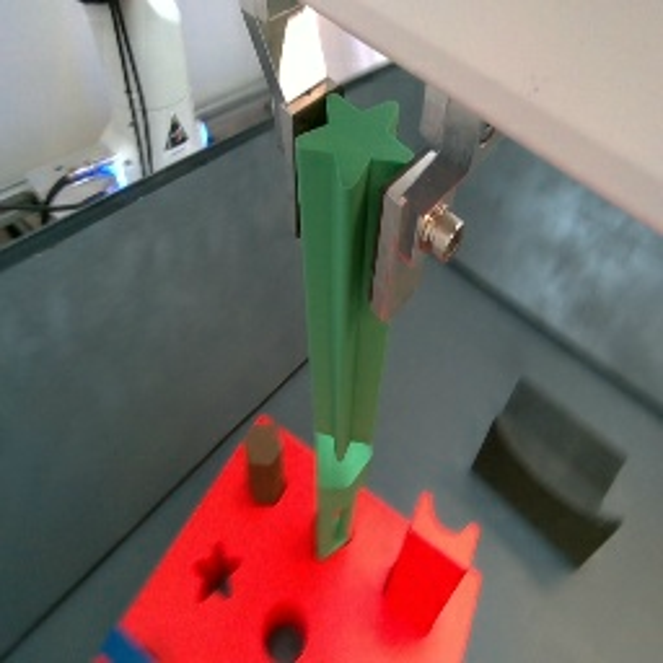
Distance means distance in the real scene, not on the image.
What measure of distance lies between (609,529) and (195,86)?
0.97 meters

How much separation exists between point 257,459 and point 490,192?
1.591 feet

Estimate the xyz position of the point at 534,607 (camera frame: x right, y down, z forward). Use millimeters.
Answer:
(197, 191, 375)

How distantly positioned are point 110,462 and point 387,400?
0.30 meters

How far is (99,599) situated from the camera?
0.36m

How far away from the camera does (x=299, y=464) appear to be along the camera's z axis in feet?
1.26

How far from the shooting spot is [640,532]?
42.1cm

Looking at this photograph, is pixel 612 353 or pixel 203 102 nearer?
pixel 612 353

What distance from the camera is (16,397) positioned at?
0.34m

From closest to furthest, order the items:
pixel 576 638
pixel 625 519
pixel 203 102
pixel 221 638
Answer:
pixel 221 638 < pixel 576 638 < pixel 625 519 < pixel 203 102

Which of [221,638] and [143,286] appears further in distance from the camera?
[143,286]

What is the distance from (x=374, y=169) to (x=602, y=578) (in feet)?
1.42

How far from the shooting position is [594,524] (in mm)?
360

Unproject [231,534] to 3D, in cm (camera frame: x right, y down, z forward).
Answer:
(-7.8, 12.8, 34.5)

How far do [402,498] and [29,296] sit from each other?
378 millimetres

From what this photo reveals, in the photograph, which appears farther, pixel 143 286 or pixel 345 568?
pixel 143 286

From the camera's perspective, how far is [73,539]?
0.36 metres

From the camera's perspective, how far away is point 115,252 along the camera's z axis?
0.39 m

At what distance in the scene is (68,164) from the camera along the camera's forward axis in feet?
2.39

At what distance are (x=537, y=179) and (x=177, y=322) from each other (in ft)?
1.70

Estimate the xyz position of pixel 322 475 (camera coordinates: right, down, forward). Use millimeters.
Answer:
(-1, 70, 267)

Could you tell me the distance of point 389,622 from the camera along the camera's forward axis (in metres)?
0.32

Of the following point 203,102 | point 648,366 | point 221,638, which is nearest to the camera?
point 221,638
